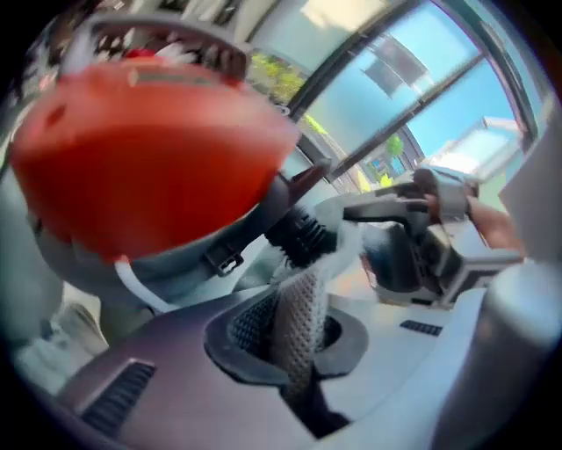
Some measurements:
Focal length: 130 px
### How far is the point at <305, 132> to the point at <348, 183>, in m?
1.369

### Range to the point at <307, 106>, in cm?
99.0

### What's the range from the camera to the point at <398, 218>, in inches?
3.9

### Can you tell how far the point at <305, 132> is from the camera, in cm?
115.8

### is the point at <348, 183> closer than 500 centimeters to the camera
Yes

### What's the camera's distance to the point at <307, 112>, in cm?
103.3

